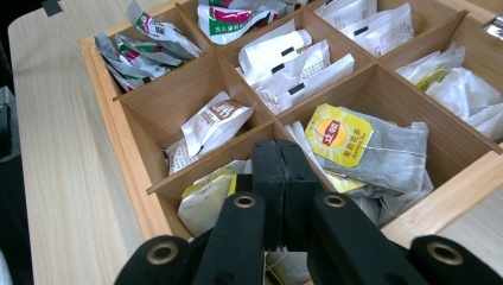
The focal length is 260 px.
(1) Is the left half of the image free of the yellow tag at (337,131)?
Solution: Yes.
(2) If the image centre were the origin and the x-axis pointed left, would the yellow tag at (337,131)'s x value be positive or negative?
Solution: Negative.
